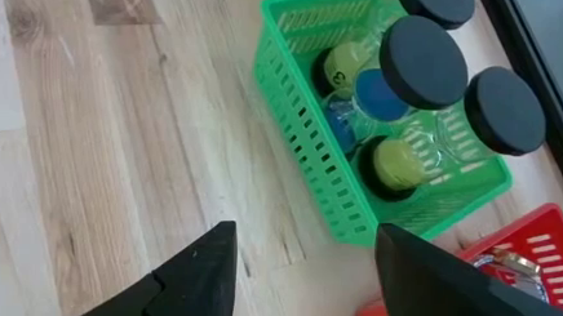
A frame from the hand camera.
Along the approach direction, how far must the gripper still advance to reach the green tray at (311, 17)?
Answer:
17.4 cm.
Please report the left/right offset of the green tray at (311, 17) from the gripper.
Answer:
1.6 cm right.
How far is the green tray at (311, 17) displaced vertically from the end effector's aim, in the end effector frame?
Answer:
5.2 cm up.
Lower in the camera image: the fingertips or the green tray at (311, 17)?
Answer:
The fingertips.
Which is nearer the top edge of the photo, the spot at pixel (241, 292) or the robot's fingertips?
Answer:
The robot's fingertips.
